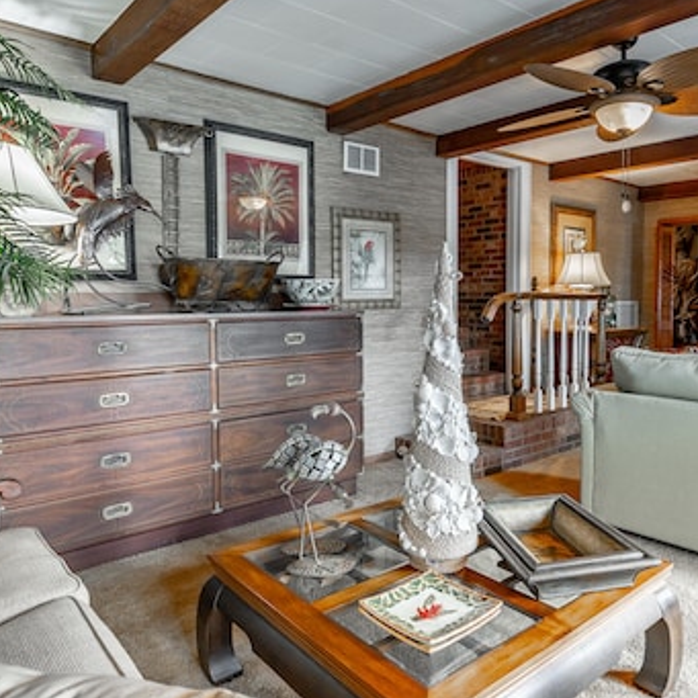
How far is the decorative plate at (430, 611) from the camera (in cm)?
131.9
